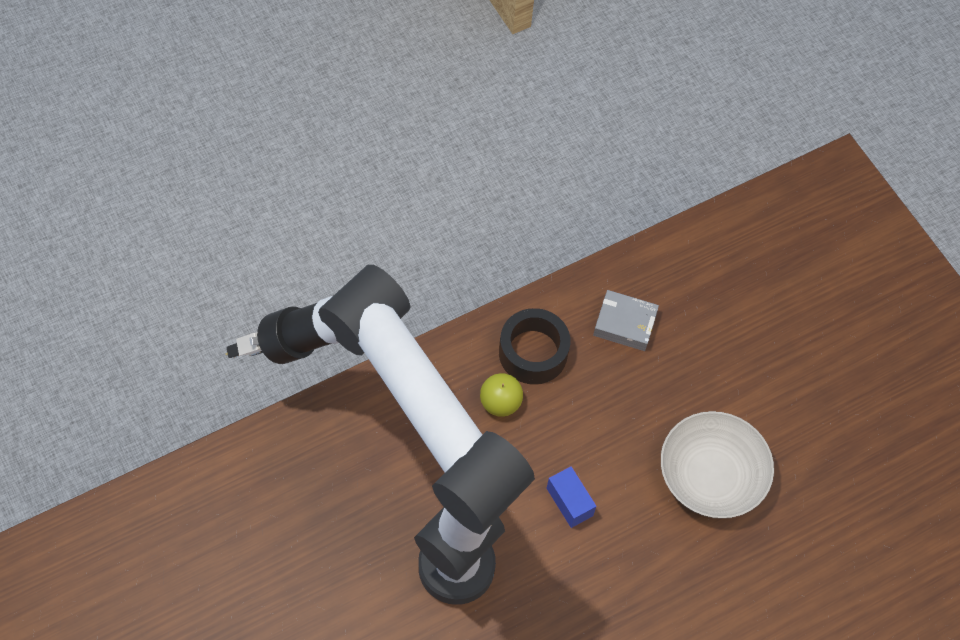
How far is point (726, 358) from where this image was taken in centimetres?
233.6

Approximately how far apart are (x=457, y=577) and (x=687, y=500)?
1.306 ft

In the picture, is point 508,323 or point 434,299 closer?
point 508,323

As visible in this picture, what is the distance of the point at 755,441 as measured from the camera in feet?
7.349

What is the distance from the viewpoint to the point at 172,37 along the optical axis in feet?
12.070

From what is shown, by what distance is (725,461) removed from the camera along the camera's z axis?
2.254 m

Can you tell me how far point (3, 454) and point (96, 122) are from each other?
2.796 feet

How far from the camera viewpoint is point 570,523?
2.192 m

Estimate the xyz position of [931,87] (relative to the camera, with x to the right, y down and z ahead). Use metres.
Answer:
(1.118, -0.576, 3.709)

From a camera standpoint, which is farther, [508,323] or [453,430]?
[508,323]

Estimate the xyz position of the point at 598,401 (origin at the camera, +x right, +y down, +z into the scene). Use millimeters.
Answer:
(181, 125, 2294)

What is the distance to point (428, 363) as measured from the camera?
1.906 m

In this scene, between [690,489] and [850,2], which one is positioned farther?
[850,2]

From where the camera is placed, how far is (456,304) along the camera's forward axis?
11.092ft

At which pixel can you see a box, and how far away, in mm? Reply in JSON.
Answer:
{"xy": [625, 320], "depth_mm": 2327}

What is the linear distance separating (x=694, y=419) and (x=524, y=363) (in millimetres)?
268

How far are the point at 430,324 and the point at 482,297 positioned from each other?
13.6 cm

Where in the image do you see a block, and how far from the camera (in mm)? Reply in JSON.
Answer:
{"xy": [571, 497], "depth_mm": 2176}

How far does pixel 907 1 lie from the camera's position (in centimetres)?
382.8
